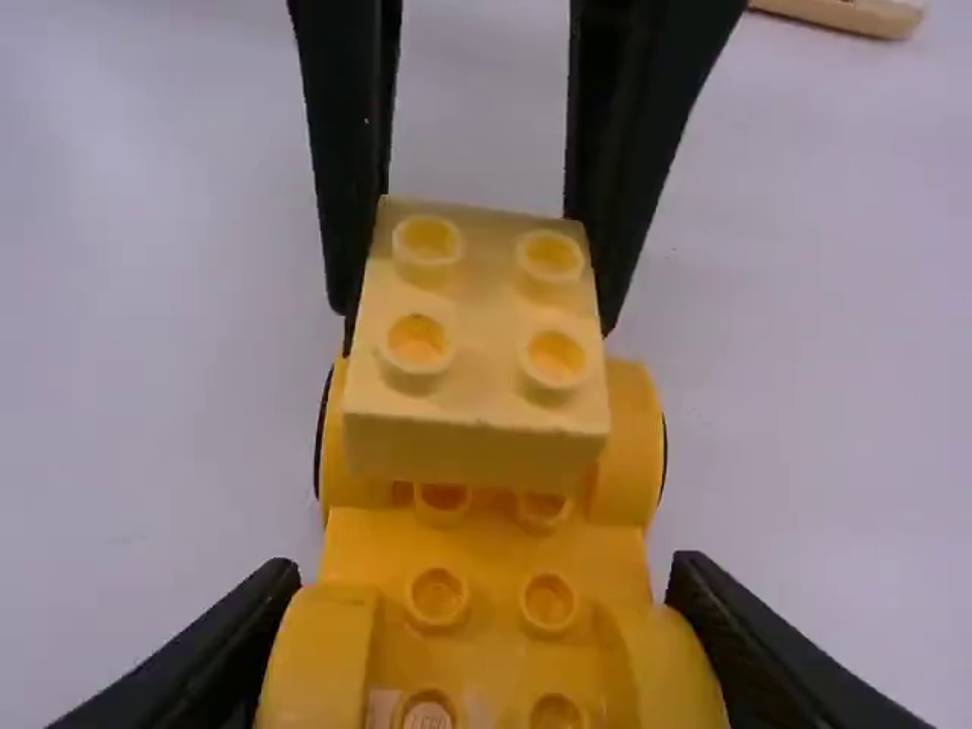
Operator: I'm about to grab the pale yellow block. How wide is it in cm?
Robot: 3.2 centimetres
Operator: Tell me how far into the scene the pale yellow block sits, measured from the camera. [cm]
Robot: 7.7 centimetres
